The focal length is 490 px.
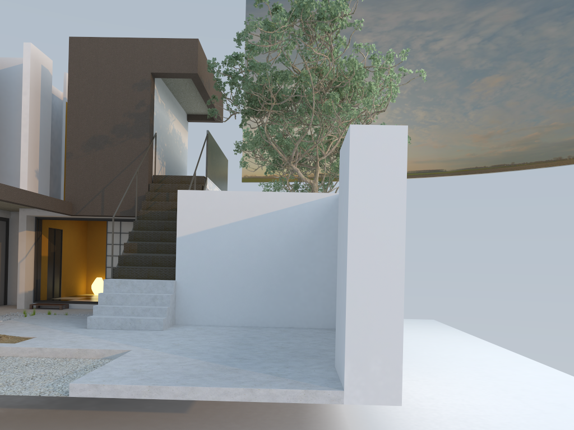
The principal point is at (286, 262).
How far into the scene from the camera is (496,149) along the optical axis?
1902 cm

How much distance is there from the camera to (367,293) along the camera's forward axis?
13.6ft

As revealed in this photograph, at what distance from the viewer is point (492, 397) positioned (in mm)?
6957

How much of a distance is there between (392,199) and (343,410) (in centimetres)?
312

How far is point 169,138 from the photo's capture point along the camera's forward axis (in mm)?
12041

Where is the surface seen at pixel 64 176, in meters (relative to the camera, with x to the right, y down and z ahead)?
(-5.60, -2.14, 12.44)

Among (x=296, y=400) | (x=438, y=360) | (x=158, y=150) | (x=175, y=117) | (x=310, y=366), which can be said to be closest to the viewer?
(x=296, y=400)

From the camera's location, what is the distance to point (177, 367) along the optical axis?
4.94 m

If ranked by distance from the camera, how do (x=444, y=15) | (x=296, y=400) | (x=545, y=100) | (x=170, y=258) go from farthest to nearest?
1. (x=444, y=15)
2. (x=545, y=100)
3. (x=170, y=258)
4. (x=296, y=400)

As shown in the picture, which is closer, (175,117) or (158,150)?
(158,150)

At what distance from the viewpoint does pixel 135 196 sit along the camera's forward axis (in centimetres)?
1039

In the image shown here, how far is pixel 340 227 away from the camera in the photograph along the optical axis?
4851 mm

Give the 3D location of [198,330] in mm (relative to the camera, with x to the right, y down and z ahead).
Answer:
(-1352, 1057, 7581)

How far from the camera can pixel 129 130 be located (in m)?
10.4

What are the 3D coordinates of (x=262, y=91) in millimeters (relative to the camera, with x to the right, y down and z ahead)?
(-482, -3295, 9570)

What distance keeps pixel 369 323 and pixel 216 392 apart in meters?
1.41

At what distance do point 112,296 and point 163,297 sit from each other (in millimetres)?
815

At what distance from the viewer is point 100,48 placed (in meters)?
10.4

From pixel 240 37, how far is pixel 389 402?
6.10m

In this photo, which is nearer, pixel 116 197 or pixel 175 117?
pixel 116 197

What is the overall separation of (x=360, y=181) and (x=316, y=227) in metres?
4.03

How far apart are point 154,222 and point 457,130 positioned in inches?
580

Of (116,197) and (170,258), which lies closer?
(170,258)
